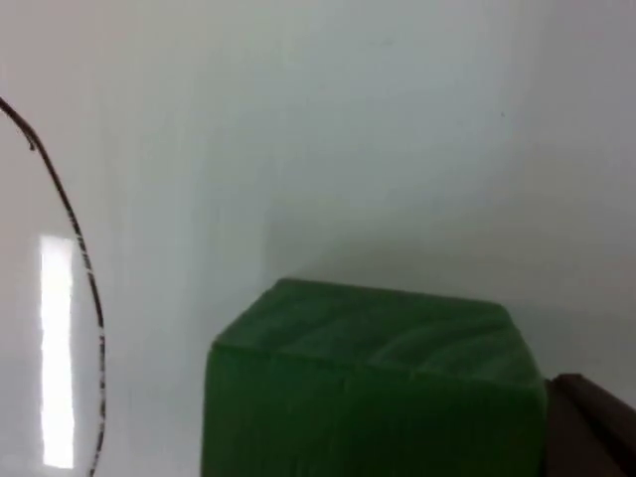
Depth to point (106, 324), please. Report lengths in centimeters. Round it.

Maybe 15 centimeters.

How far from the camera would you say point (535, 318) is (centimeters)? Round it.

Depth: 13 centimeters.

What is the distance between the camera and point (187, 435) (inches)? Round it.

6 inches or so.

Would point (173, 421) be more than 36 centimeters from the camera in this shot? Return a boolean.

False

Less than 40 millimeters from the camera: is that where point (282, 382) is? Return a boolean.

False

